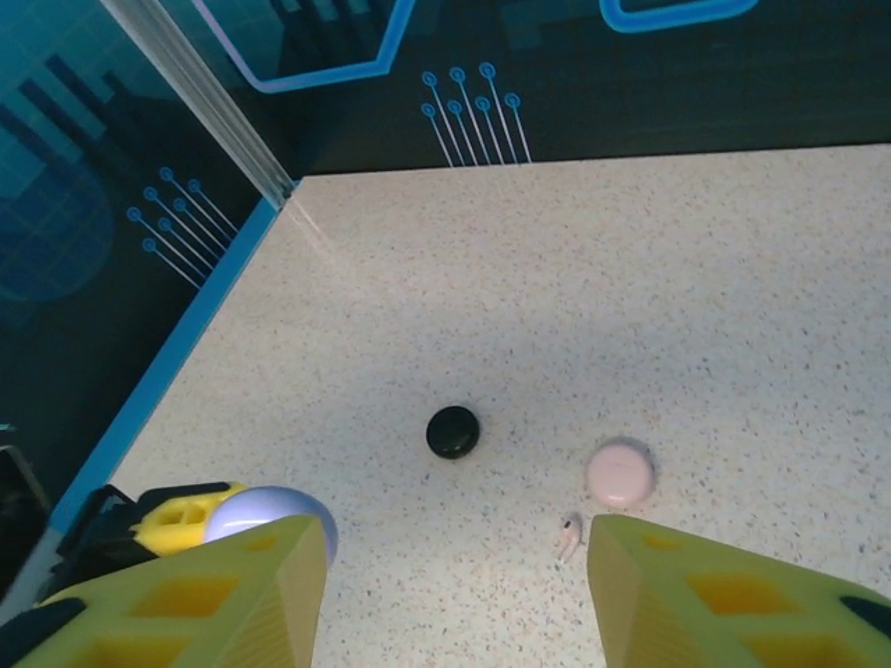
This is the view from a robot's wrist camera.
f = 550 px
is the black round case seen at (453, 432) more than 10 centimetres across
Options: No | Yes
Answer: No
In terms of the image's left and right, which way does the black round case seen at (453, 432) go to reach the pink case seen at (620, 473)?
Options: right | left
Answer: right
